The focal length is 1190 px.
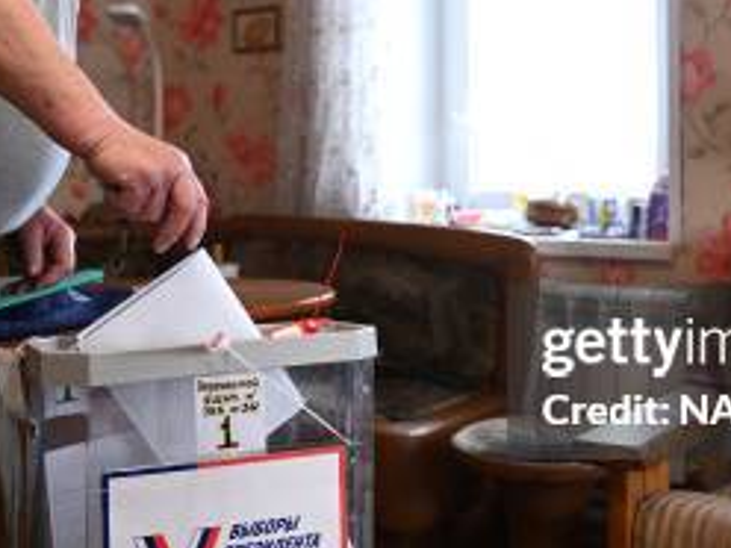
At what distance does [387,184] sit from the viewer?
329 centimetres

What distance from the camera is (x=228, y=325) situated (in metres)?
0.93

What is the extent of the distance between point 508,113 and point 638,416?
1.65 metres

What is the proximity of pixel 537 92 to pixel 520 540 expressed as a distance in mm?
1449

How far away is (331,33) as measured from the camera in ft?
10.7

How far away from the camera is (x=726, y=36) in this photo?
9.13ft

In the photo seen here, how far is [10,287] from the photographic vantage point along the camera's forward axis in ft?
5.65

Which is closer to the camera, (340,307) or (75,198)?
(340,307)

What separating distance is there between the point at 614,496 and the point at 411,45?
1.91m

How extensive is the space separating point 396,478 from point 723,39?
4.19 ft

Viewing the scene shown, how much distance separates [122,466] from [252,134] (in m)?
2.78

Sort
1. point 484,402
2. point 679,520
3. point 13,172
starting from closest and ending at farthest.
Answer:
point 13,172 < point 679,520 < point 484,402

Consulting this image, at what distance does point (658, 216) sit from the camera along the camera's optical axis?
2.97 m

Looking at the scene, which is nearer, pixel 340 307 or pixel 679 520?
pixel 679 520

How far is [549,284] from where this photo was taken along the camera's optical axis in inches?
120

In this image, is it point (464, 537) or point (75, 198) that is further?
point (75, 198)

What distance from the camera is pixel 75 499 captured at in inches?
37.6

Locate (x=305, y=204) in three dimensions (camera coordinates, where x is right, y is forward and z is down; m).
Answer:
(-0.17, 3.34, -0.20)

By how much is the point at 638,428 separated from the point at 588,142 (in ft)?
5.13

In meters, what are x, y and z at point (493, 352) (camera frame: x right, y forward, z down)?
(0.30, 2.85, 0.18)

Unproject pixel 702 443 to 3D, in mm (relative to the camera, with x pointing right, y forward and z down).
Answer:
(614, 2222, 305)

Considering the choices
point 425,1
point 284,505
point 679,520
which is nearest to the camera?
point 284,505

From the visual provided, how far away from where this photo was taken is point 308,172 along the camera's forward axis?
3325 millimetres
